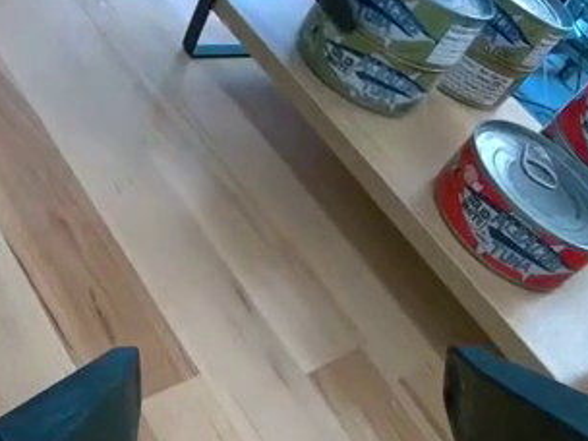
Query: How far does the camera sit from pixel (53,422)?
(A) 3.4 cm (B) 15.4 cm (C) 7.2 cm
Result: C
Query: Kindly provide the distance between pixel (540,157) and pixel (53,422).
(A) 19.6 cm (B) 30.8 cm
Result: B
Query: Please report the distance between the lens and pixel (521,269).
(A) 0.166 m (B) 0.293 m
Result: B
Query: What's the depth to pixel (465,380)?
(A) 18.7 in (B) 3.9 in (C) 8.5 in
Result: B
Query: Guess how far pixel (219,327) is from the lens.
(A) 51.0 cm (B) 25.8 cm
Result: B
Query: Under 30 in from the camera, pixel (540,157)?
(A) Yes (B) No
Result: A
